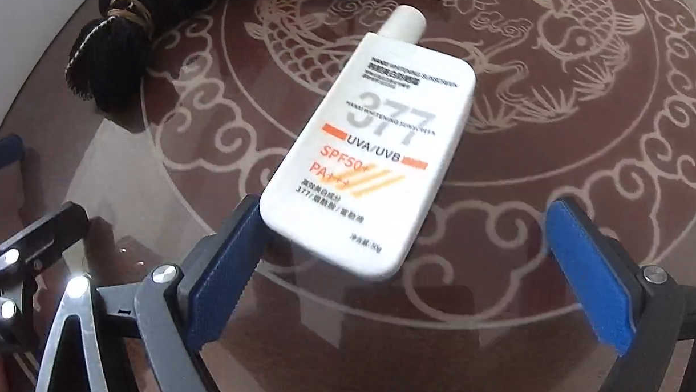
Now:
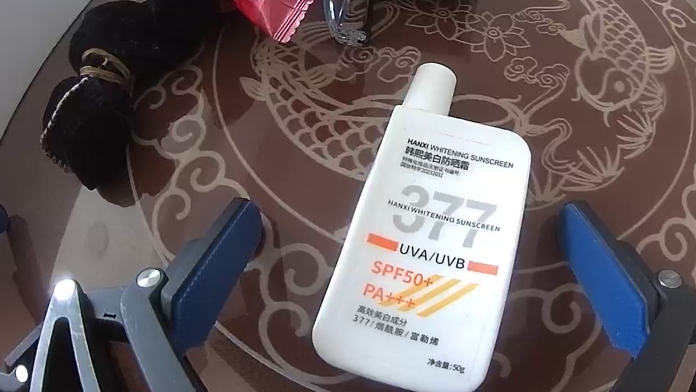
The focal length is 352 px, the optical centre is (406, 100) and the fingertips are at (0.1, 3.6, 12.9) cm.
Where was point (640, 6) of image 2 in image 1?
out of view
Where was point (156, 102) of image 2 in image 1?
[171, 43]
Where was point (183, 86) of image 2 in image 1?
[196, 30]
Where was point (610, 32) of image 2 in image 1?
out of view
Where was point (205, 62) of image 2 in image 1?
[216, 11]
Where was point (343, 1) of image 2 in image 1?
out of view
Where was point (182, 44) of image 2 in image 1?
out of view
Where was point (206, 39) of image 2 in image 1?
out of view
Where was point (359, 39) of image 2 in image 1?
out of view
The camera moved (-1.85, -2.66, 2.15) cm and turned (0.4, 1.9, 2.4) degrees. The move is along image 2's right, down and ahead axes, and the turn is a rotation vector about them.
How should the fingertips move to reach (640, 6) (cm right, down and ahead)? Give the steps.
In image 1: out of view, so can't triangulate
Depth: about 18.3 cm
Right of the camera: about 15.0 cm
Down from the camera: about -6.0 cm
Offset = (right, down, depth) - fingertips = (15.0, -6.0, 18.3) - (0.1, 3.6, 12.9) = (14.9, -9.6, 5.4) cm
Between the fingers? no
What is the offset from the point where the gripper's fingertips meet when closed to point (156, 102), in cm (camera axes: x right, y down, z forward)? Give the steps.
In image 1: (171, 43)
Lens distortion: too large to triangulate
Depth: about 14.1 cm
Right of the camera: about -12.3 cm
Down from the camera: about 0.1 cm
Offset = (right, down, depth) - fingertips = (-12.3, 0.1, 14.1) - (0.1, 3.6, 12.9) = (-12.4, -3.5, 1.2) cm
Between the fingers? no
